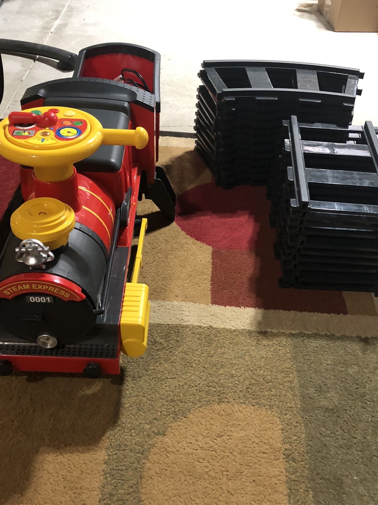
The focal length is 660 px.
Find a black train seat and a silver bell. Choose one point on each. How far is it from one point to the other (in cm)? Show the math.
Black train seat: at (99, 107), depth ≈ 148.8 cm
Silver bell: at (33, 253), depth ≈ 112.3 cm
Gap across the image ≈ 33.1 cm
Depth gap = 148.8 - 112.3 = 36.5 cm
Straight-line distance = sqrt(gap across the image^2 + depth gap^2) = sqrt(33.1^2 + 36.5^2) = 49.3 cm
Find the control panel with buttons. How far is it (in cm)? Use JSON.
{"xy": [47, 127], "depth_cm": 114.3}
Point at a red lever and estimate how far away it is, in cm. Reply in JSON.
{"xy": [33, 118], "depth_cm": 114.0}
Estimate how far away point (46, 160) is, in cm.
110.0
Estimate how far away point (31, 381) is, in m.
1.404
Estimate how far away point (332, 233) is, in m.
1.565
